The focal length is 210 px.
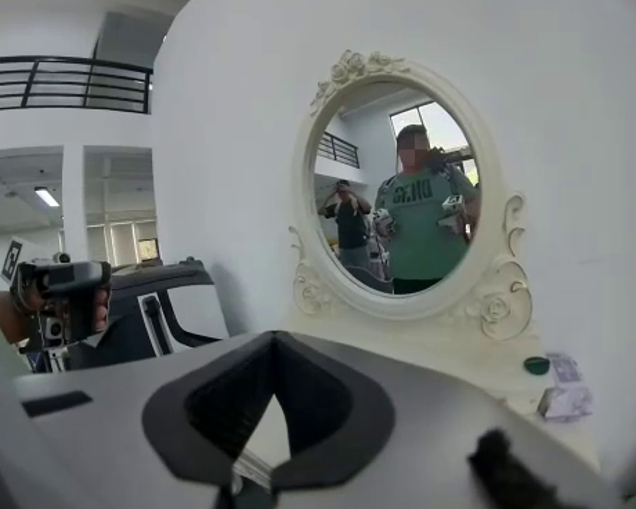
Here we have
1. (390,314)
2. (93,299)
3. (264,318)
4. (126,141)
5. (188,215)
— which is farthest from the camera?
(126,141)

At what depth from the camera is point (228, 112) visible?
803 millimetres

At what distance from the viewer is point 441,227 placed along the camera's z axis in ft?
1.576

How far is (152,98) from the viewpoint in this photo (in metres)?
1.699

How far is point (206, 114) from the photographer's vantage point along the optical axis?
932 millimetres

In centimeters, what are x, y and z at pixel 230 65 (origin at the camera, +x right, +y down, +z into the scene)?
(-39.8, -94.7, 73.7)

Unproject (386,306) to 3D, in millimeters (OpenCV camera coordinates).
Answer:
(184, 138, 562)

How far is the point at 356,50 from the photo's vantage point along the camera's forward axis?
42.7 cm

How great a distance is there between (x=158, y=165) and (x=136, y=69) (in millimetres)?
1834

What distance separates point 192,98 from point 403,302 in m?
1.640

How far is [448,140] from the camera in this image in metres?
0.419

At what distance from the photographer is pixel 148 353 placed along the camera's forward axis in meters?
0.571

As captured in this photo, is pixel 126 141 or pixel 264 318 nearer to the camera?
pixel 264 318

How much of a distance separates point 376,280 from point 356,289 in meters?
0.065

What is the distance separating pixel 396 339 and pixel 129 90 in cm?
372.2

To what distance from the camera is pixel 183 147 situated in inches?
46.86

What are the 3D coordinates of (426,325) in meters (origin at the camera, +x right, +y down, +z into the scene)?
(0.273, 0.178, 0.505)

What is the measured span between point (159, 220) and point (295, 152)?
200.3 centimetres

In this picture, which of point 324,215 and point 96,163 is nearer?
point 324,215

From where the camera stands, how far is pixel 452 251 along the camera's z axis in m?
0.474

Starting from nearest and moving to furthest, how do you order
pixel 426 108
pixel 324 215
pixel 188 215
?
1. pixel 426 108
2. pixel 324 215
3. pixel 188 215

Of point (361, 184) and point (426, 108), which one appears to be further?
point (361, 184)

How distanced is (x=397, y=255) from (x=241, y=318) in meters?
0.831
